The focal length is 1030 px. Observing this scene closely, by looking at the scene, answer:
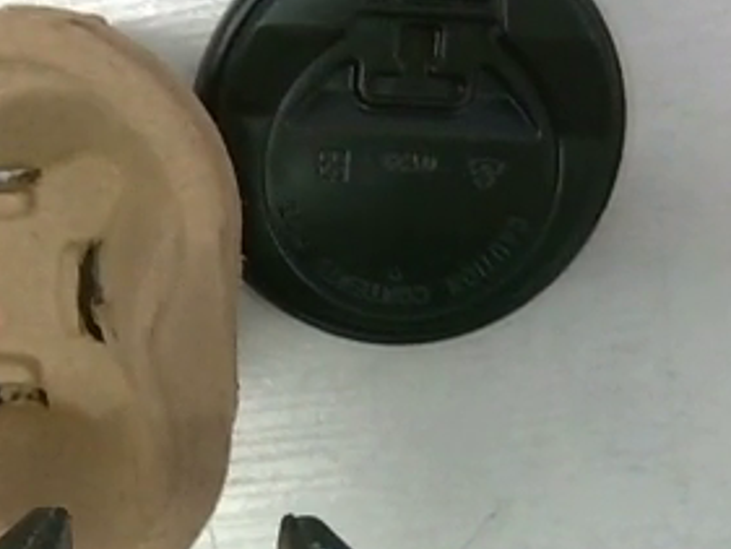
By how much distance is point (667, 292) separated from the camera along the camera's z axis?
0.24 meters

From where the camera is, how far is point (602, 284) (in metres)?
0.24

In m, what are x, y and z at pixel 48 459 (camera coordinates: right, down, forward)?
(-0.062, 0.036, 0.192)

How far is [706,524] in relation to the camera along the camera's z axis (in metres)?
0.25

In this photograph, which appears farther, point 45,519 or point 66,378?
point 66,378

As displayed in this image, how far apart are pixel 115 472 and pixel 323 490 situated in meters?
0.07

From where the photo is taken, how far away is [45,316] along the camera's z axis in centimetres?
21.1

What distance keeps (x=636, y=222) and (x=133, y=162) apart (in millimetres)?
115

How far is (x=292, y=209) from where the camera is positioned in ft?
0.71

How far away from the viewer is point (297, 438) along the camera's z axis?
0.788 feet

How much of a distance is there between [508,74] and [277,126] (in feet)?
0.15

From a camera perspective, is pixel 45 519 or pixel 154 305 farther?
pixel 154 305

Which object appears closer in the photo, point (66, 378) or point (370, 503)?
point (66, 378)

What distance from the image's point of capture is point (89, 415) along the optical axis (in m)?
0.21

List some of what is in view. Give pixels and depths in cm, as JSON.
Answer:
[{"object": "round black lid", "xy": [430, 139], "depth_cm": 21.6}]

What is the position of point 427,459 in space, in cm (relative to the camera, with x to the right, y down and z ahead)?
(1.4, 4.3, 24.3)

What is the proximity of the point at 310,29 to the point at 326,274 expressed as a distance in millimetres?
49

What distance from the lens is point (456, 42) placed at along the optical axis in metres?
0.21
